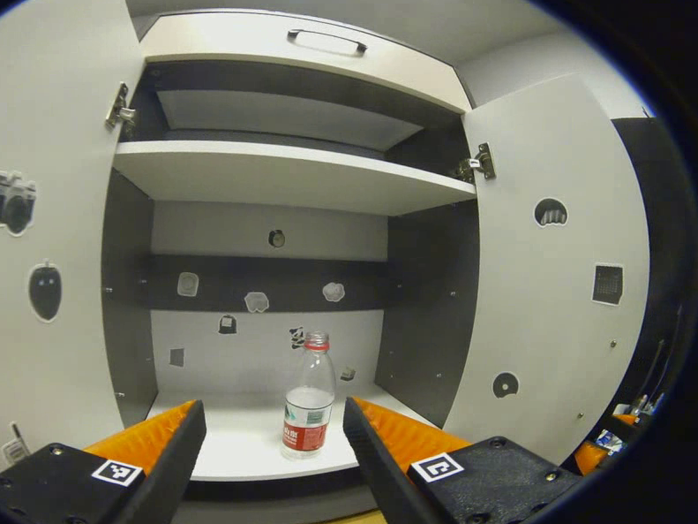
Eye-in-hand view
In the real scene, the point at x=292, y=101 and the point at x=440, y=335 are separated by 51 centimetres, point to point.
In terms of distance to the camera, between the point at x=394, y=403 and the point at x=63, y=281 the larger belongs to the point at x=394, y=403.
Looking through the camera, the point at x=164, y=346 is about 42 centimetres away.
